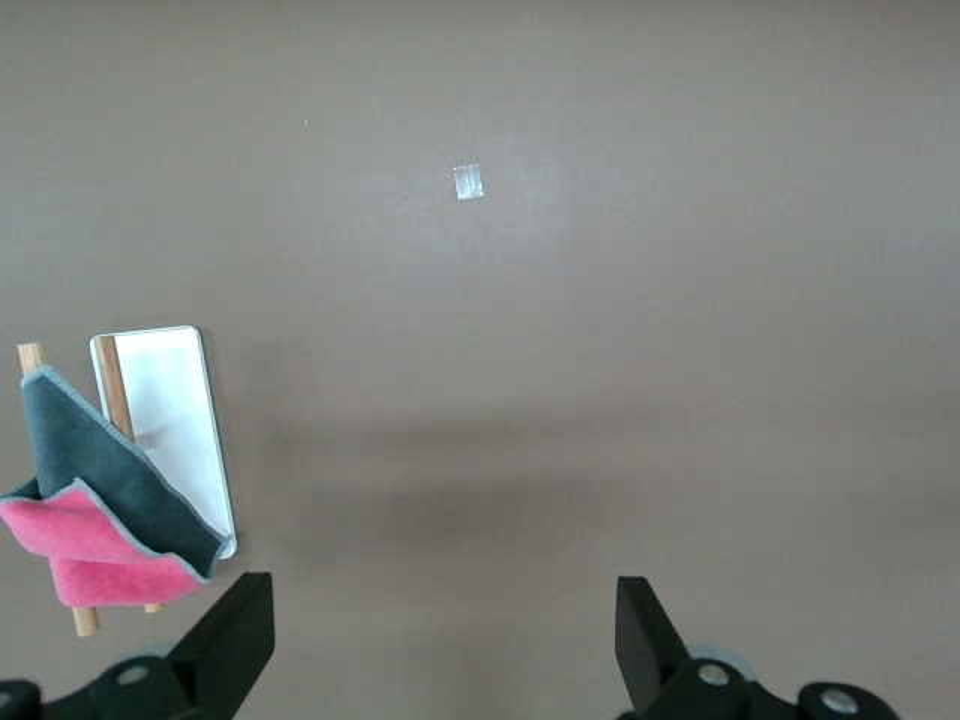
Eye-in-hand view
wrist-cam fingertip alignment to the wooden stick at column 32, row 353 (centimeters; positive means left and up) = [+33.5, +4.8]
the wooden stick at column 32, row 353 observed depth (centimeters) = 43.9
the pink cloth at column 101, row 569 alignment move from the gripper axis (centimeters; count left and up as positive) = [+29.8, -12.6]
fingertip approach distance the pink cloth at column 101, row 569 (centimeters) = 28.7
